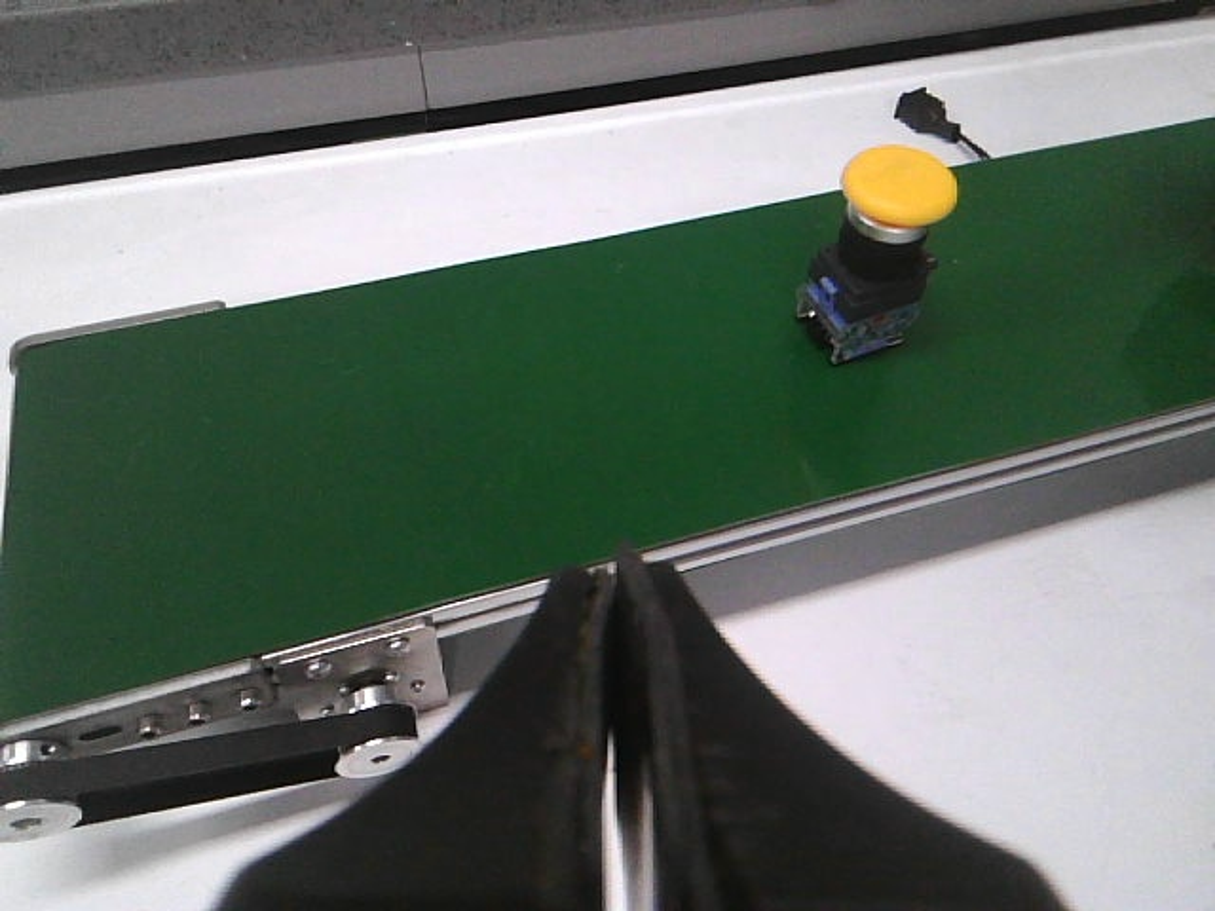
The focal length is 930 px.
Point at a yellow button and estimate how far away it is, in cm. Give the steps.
Location: (897, 185)
Edges: (843, 186), (955, 186)
Apparent size = 955 − 843 = 112 px
Physical size ≈ 3.5 cm
Depth = focal length × physical size / apparent size = 930 × 3.5 / 112 = 29.1 cm
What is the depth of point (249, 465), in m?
0.32
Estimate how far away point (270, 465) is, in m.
0.32
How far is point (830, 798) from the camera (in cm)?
6.7
